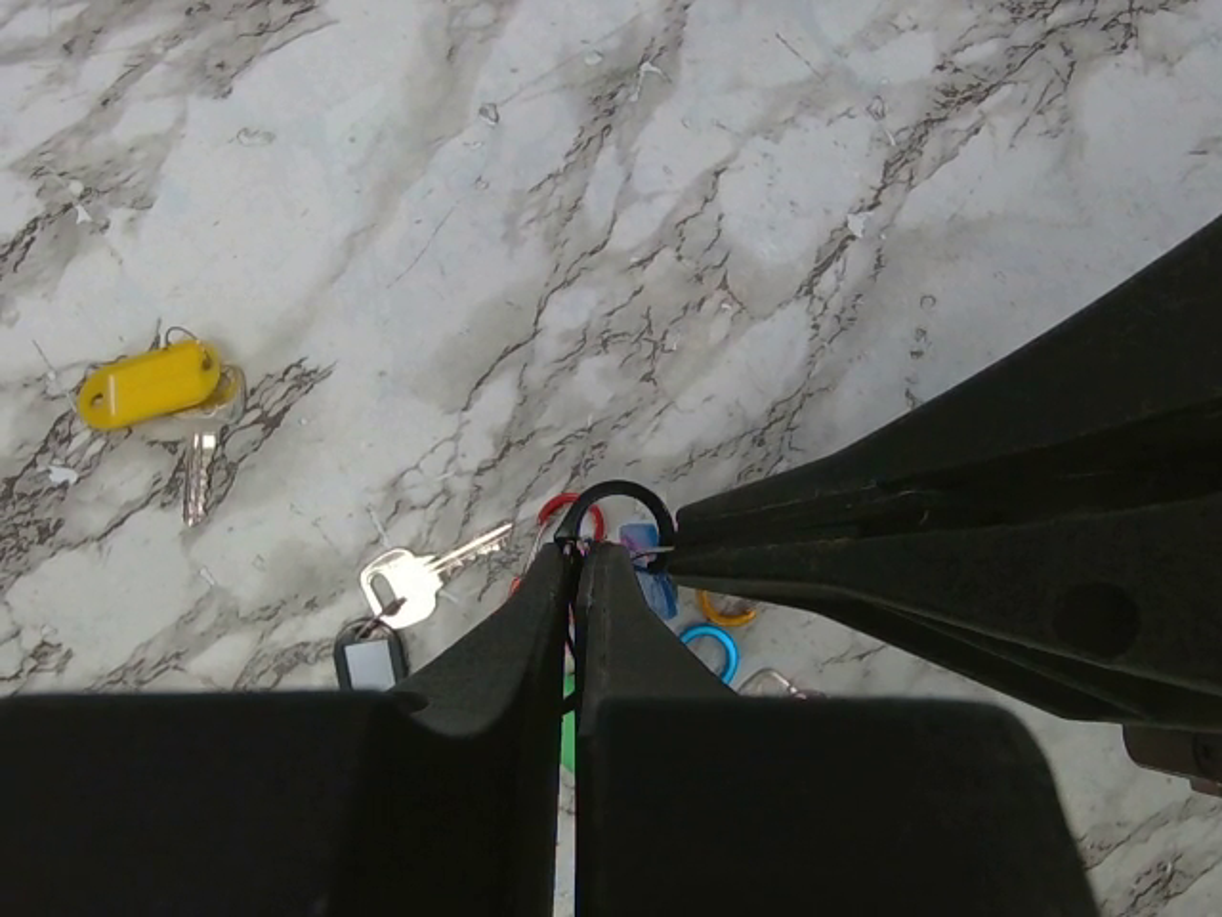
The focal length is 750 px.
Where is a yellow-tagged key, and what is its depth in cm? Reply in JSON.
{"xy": [167, 381], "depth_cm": 23.5}
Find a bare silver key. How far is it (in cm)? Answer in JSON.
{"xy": [401, 583], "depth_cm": 24.5}
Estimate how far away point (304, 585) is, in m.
0.24
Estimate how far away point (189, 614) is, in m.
0.24
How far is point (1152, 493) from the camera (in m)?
0.08
